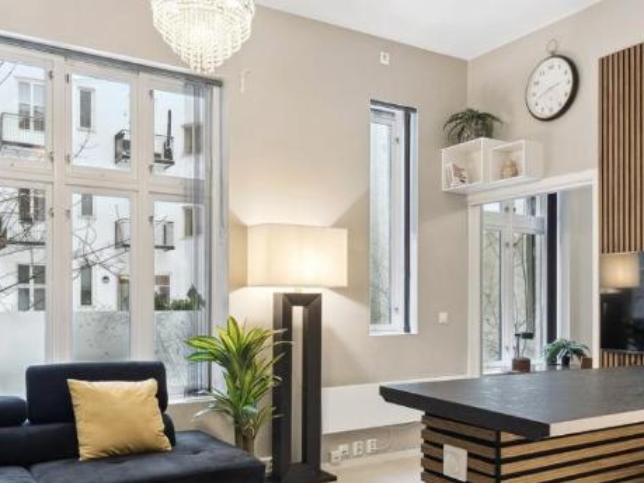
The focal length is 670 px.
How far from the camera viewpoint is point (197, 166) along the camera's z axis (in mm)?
4723

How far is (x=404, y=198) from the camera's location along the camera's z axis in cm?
559

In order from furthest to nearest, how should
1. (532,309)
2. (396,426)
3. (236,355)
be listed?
(532,309) → (396,426) → (236,355)

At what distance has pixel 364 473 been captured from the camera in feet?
15.2

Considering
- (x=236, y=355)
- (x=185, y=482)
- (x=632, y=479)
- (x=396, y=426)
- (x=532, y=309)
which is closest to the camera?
(x=632, y=479)

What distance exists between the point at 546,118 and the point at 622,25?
2.60 ft

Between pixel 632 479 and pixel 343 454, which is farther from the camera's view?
pixel 343 454

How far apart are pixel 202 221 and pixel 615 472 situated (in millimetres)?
3339

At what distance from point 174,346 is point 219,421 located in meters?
0.60

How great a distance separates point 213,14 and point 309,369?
243 centimetres

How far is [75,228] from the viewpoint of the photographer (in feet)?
14.0

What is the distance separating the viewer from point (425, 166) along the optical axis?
557 cm

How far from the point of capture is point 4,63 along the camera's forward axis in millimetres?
4197

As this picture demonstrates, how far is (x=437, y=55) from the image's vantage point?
5.72 meters

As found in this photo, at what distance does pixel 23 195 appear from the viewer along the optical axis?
415cm

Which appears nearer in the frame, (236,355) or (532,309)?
(236,355)

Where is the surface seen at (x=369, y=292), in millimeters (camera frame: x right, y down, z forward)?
(388, 417, 5248)

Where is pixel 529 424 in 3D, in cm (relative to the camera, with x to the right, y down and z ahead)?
(50, 44, 154)

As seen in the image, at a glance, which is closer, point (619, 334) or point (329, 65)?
point (619, 334)

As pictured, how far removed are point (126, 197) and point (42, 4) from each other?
121 centimetres

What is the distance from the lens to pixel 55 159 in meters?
4.23

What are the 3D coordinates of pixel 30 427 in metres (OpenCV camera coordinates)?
(-1.54, 1.00, 3.55)

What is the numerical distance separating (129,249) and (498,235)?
347 centimetres
